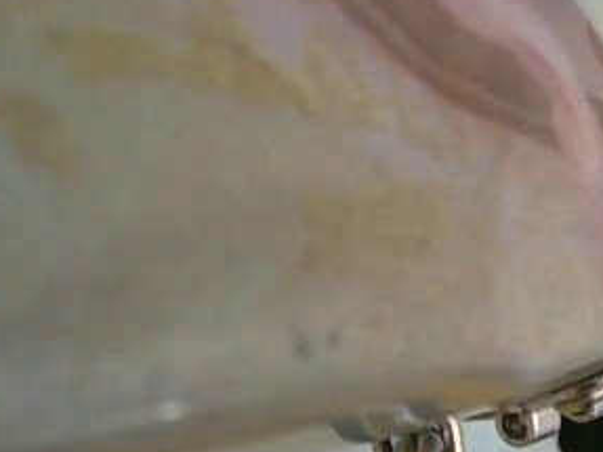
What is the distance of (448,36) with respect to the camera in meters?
0.06

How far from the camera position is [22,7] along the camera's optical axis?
0.138 feet

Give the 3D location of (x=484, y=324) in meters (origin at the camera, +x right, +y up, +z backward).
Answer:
(0.013, -0.007, -0.059)

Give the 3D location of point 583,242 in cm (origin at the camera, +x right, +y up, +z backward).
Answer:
(2.5, -0.1, -7.1)

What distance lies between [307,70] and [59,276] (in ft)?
0.06

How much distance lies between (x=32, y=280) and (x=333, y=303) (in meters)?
0.02

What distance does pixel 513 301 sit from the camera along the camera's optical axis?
2.43 inches

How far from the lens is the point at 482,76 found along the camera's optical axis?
0.210 feet

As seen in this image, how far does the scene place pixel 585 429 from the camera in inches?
7.27

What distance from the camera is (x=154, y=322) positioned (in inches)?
1.71

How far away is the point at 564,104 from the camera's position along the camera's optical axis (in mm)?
73

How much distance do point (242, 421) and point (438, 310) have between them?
0.053 ft

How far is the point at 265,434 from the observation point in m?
0.05

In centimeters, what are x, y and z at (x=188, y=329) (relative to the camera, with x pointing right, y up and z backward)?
(-0.6, -0.5, -4.4)

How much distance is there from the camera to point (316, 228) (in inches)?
1.98

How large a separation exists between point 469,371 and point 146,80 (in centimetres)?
3.0
